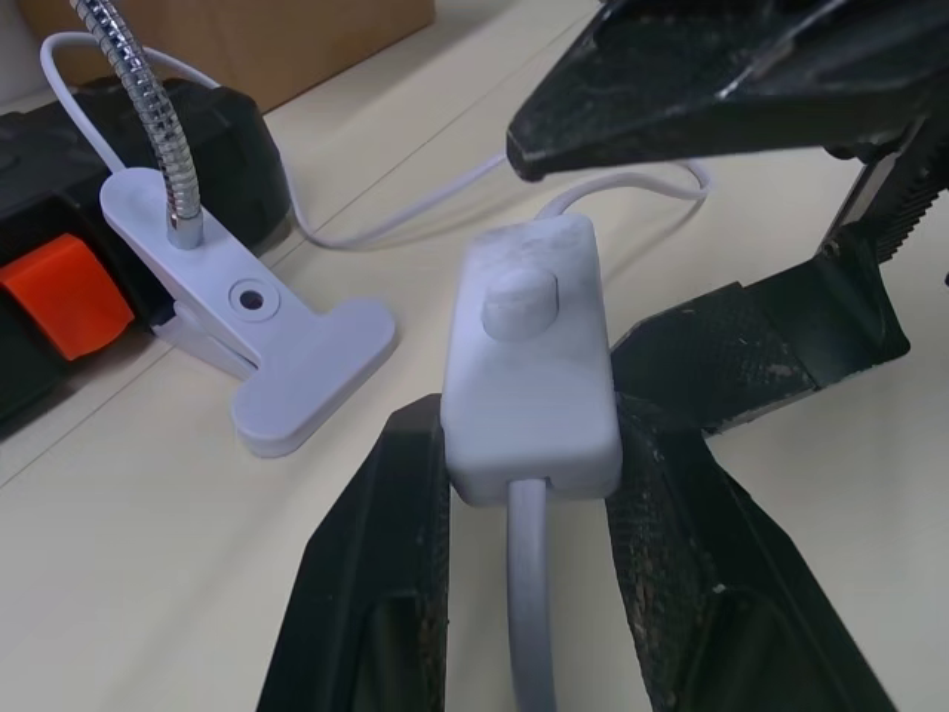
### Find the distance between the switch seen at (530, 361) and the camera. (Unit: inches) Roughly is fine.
Estimated at 4 inches.

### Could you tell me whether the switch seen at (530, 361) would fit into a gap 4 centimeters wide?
Yes

